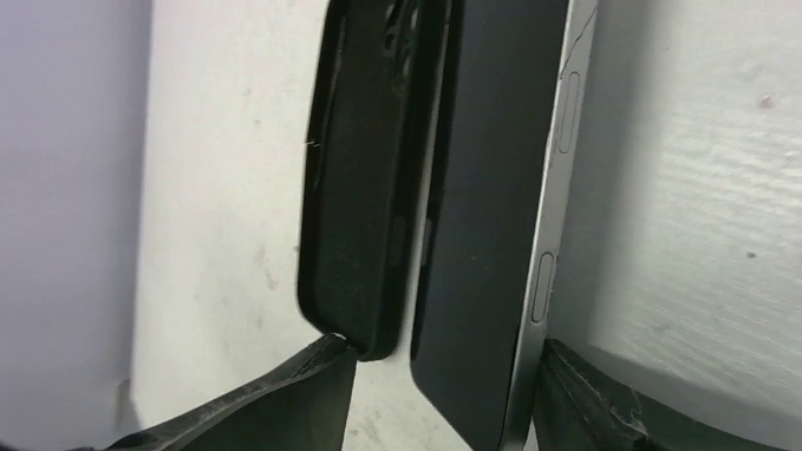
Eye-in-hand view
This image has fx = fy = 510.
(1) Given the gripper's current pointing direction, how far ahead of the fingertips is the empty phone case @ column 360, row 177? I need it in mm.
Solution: Approx. 90mm.
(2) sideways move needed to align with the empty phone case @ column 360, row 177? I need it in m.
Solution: Left 0.034m.
